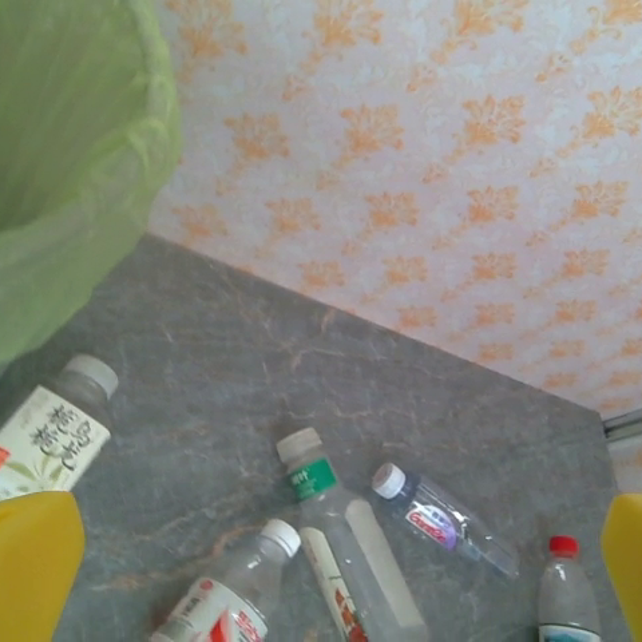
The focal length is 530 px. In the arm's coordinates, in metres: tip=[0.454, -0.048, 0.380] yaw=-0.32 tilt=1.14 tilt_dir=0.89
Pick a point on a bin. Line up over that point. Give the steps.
Bin: pixel (22, 201)
Spot straight below the gripper: (16, 614)
Gap right in the picture: about -0.081 m
Gap up in the picture: about 0.231 m
Picture right, in the arm's axes = (cos(yaw), sin(yaw)) = (cos(-0.32), sin(-0.32)) = (0.949, -0.315)
Picture up, in the arm's axes = (-sin(yaw), cos(yaw)) = (0.315, 0.949)
Move = gap right * picture right + gap up * picture up = -0.081 * (0.949, -0.315) + 0.231 * (0.315, 0.949) = (-0.004, 0.245) m
New position = tip + move = (0.454, -0.048) + (-0.004, 0.245) = (0.450, 0.197) m
Length of the move = sqrt((-0.004)^2 + 0.245^2) = 0.245 m
Lined up already (within 0.02 m)? 0.245 >= 0.02, so no
